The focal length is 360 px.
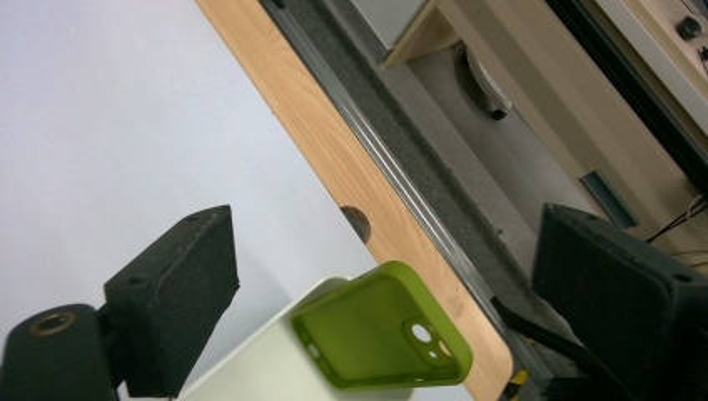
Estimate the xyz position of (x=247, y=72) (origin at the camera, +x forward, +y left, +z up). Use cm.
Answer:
(41.9, 12.1, 14.9)

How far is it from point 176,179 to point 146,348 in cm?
27.9

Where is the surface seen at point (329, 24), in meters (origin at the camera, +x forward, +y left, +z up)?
(1.488, 0.093, 0.730)

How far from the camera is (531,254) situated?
1.475 m

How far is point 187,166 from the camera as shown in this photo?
0.323m

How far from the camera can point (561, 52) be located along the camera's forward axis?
1.089m

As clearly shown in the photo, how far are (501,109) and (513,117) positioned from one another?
0.651ft

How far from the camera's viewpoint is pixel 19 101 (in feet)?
0.922

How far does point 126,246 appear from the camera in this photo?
0.901ft

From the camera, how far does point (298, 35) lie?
53.81 inches

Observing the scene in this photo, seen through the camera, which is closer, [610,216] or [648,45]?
[648,45]

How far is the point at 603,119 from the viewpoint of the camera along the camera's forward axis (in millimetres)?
1083

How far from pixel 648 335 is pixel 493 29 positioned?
134.2cm

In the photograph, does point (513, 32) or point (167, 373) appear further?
point (513, 32)

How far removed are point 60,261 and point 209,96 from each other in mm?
194

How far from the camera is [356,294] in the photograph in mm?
230

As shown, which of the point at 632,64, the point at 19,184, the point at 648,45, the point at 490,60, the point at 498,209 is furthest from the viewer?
the point at 498,209
